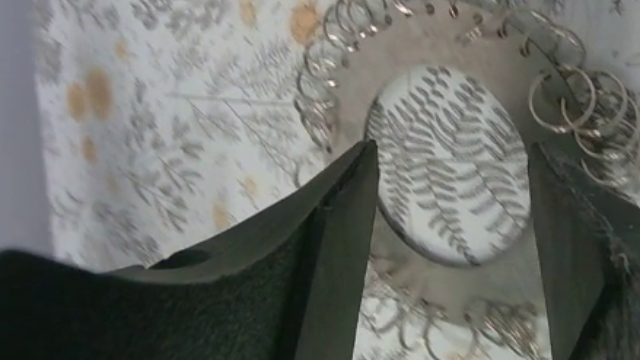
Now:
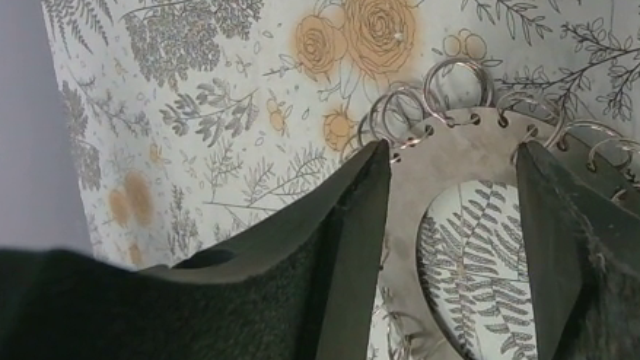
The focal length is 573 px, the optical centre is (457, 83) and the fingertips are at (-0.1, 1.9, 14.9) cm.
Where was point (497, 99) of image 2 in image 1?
out of view
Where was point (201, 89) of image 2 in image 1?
out of view
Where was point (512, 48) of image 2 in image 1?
out of view
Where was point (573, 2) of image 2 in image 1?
out of view
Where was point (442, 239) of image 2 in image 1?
[388, 124]
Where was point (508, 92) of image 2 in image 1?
out of view
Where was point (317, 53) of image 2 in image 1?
out of view
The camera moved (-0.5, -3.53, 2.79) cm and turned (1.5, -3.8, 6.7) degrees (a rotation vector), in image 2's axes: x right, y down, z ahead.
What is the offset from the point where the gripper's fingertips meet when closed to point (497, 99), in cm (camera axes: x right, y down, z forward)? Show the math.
In image 1: out of view, so can't triangulate
Depth ≈ 20.1 cm
Right of the camera = (x - centre x) × depth / focal length = (497 - 457) × 20.1 / 573 = 1.4 cm
Down from the camera = (y - centre y) × depth / focal length = (99 - 83) × 20.1 / 573 = 0.6 cm
Offset = (right, down, depth) - fingertips = (1.4, 0.6, 20.1) - (-0.1, 1.9, 14.9) = (1.5, -1.3, 5.2) cm
If I closed now, would that point be between the fingertips? no
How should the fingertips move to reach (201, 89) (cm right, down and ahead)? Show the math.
In image 1: out of view, so can't triangulate
Depth ≈ 32.3 cm
Right of the camera = (x - centre x) × depth / focal length = (201 - 457) × 32.3 / 573 = -14.4 cm
Down from the camera = (y - centre y) × depth / focal length = (89 - 83) × 32.3 / 573 = 0.3 cm
Offset = (right, down, depth) - fingertips = (-14.4, 0.3, 32.3) - (-0.1, 1.9, 14.9) = (-14.3, -1.6, 17.4) cm
If I closed now, would that point be between the fingertips? no
